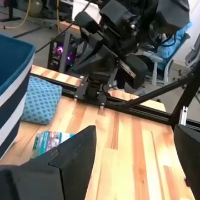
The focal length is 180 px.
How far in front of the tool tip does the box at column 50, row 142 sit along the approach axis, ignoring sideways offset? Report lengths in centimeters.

28 cm.

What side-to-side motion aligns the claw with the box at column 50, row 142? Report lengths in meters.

Left 0.18 m.

